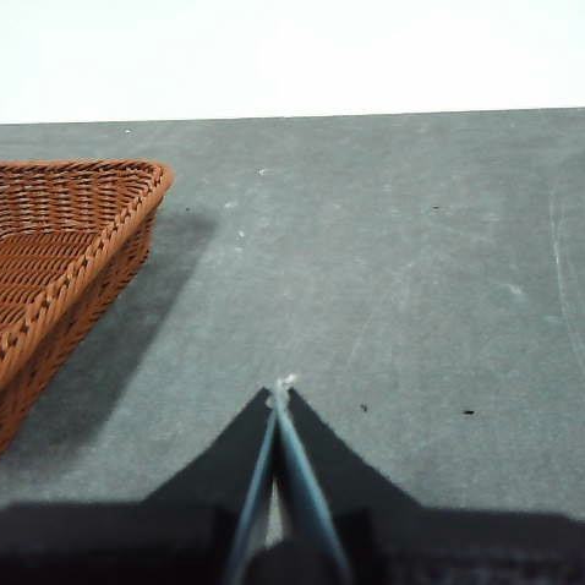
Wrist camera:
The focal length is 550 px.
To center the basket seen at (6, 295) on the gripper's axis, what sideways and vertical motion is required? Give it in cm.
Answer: 19.5 cm left, then 7.2 cm down.
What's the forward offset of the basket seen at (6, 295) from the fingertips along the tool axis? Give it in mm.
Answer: 249 mm.
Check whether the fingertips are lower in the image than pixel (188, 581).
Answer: No.
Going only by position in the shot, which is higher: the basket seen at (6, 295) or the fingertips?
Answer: The basket seen at (6, 295).
